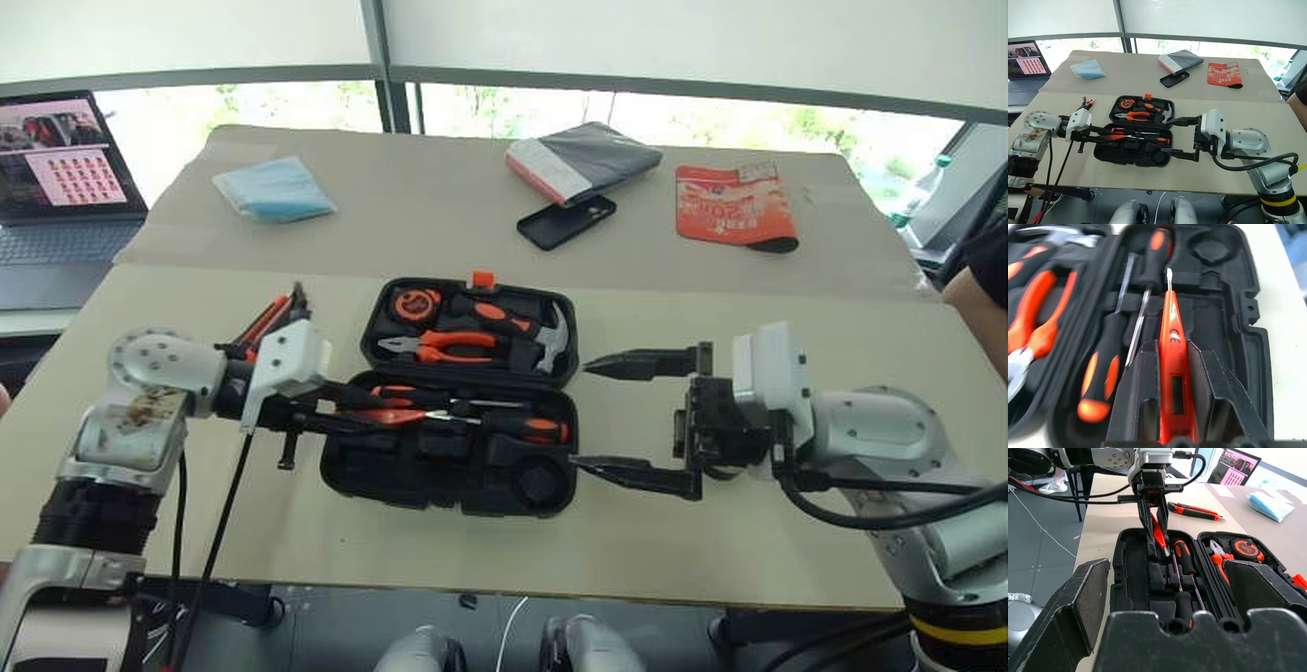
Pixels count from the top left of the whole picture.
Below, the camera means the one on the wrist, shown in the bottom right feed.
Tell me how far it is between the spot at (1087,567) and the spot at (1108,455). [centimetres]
approx. 28.7 cm
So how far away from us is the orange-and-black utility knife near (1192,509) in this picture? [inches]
approx. 19.5 in
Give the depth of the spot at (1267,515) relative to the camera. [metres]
approx. 0.569 m
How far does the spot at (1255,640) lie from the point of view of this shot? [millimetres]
approx. 43 mm
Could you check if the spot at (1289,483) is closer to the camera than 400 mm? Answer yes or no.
no
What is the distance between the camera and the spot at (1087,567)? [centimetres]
approx. 7.4 cm
